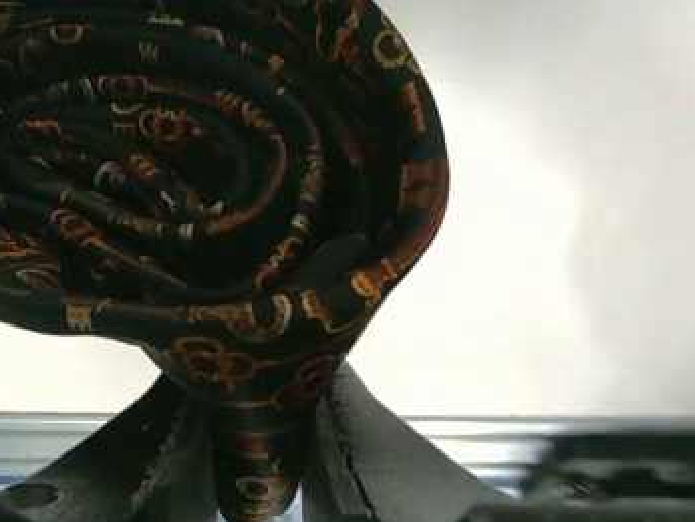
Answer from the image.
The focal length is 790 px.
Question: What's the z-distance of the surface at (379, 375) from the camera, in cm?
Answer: It's roughly 25.2 centimeters from the lens.

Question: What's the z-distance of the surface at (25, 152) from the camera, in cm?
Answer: It's roughly 13.9 centimeters from the lens.

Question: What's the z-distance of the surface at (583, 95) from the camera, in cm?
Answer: It's roughly 17.1 centimeters from the lens.

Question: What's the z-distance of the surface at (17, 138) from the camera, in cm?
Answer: It's roughly 13.9 centimeters from the lens.

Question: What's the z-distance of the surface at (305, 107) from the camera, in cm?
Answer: It's roughly 14.0 centimeters from the lens.

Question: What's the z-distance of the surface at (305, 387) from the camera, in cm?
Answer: It's roughly 11.1 centimeters from the lens.

